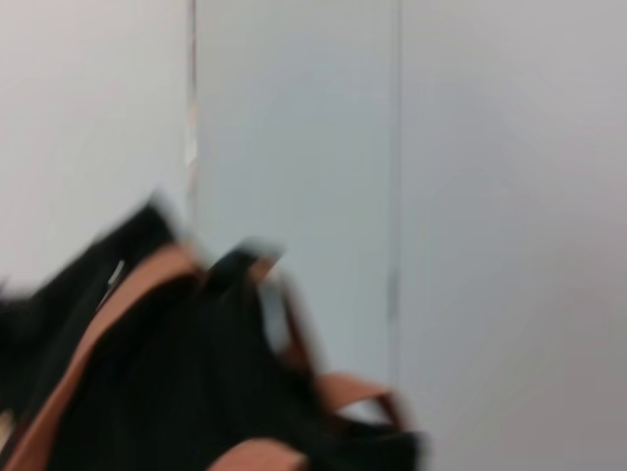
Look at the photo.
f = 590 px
Operator: What distance is the spot at pixel [484, 140] from the camera at?
Robot: 0.539 m
Operator: Need the farther of the spot at pixel [430, 182] and the spot at pixel [193, 60] from the camera.
Robot: The spot at pixel [193, 60]
Operator: Could you check which is nearer to the camera, the spot at pixel [449, 147] or the spot at pixel [120, 54]?
Robot: The spot at pixel [449, 147]
Operator: Tell me how far it is between the spot at pixel [193, 60] and the spot at pixel [361, 367].
Robot: 0.532 m
